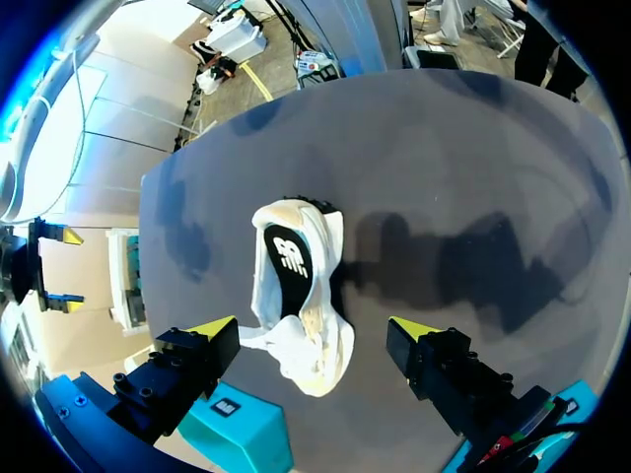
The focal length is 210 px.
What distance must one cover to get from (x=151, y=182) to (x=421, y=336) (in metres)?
0.848

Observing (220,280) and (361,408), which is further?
(220,280)

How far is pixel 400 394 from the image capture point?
9.84 inches

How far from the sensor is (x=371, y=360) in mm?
274

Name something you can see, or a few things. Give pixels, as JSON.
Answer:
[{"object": "teal box", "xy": [246, 439]}]

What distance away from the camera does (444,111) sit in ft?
0.743

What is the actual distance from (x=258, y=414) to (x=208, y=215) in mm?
443

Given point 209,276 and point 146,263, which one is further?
point 146,263

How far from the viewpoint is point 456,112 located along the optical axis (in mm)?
218

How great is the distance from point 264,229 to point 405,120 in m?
0.257

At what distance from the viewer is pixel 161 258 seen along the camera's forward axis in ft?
1.692

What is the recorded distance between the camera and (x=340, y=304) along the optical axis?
295 mm

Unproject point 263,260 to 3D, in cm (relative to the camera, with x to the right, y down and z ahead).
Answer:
(-6.1, 2.4, 25.1)

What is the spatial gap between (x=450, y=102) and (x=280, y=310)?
1.346 feet

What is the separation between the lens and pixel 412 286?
25.5 centimetres

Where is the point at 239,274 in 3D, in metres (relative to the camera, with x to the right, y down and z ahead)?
(-0.141, 0.063, 0.373)

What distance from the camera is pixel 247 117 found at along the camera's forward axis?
0.375 m

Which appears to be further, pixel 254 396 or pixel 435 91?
pixel 254 396
